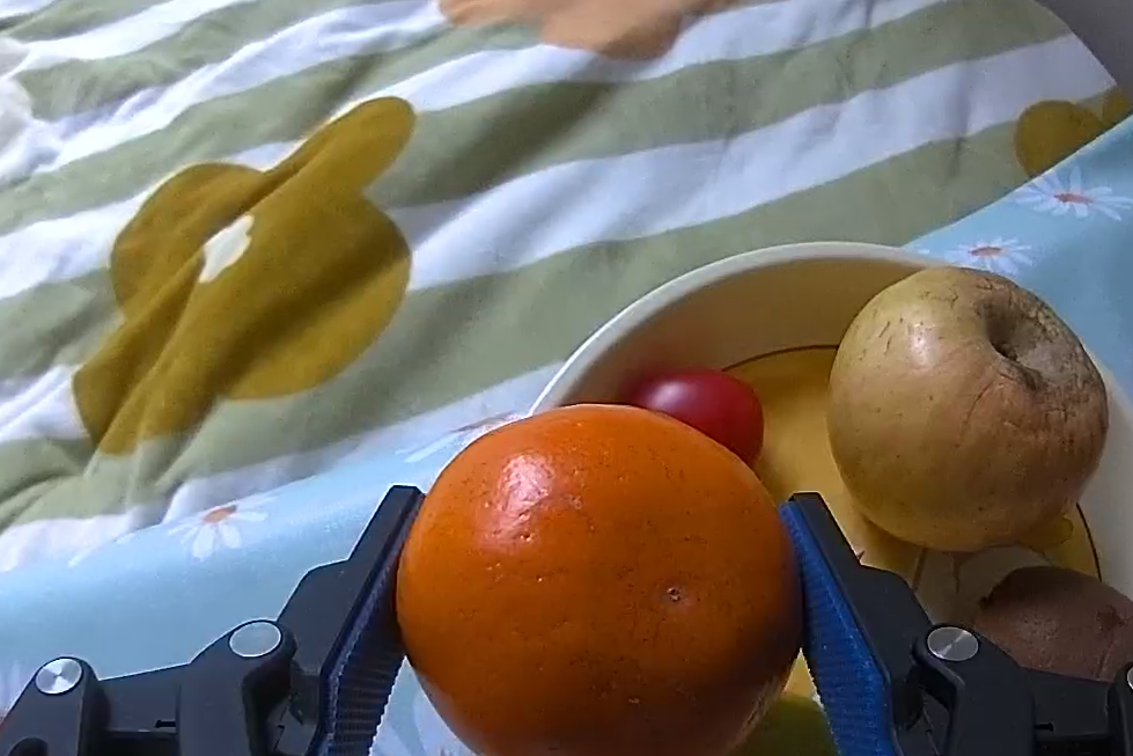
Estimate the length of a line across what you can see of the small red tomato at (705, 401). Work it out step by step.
Actual span ≈ 3.1 cm
Endpoints: (654, 375), (763, 431)
Span in the image = sqrt((763 - 654)^2 + (431 - 375)^2) = 123 px
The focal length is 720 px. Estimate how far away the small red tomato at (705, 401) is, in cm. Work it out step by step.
Depth = focal length * actual span / span in the image = 720 * 3.1 / 123 = 18.1 cm
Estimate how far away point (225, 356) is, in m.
0.38
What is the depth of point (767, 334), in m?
0.20
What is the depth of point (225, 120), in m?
0.50
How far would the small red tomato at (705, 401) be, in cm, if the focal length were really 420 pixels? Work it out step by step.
Depth = focal length * actual span / span in the image = 420 * 3.1 / 123 = 10.6 cm
